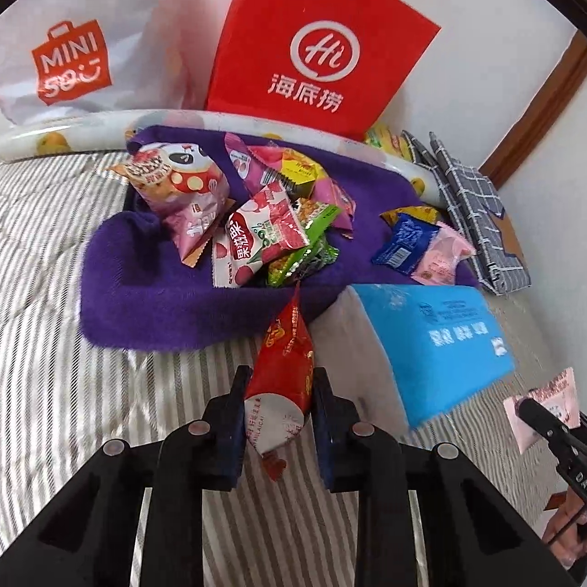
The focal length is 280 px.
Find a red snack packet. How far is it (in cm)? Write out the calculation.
Location: (279, 387)
Endpoints: (253, 371), (311, 391)
Span in the image = sqrt((311 - 253)^2 + (391 - 371)^2) = 61 px
Physical span: about 2.2 cm
Depth = focal length * physical span / span in the image = 280 * 2.2 / 61 = 10.1 cm
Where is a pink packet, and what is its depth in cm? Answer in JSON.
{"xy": [449, 247], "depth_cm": 25.5}
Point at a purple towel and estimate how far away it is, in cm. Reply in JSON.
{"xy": [139, 299], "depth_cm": 12.8}
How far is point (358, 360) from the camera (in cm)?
14.7
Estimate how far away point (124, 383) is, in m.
0.135
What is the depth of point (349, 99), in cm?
29.1
